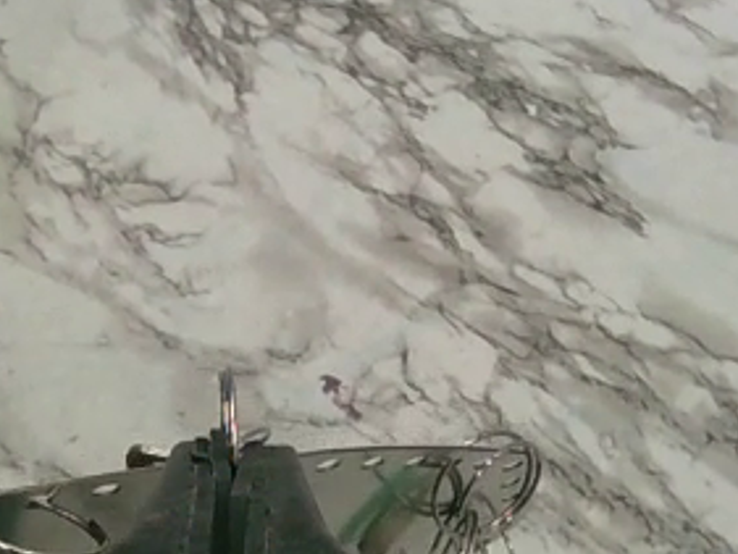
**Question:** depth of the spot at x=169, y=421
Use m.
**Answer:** Estimated at 0.409 m.

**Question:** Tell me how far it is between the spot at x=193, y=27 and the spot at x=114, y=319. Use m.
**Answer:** ~0.192 m

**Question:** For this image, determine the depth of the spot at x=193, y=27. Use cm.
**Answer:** The depth is 55.4 cm.

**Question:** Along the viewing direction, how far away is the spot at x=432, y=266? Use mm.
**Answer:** The depth is 469 mm.

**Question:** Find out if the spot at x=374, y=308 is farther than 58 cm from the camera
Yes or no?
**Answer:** no

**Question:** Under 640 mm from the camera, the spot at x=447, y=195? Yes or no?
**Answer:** yes

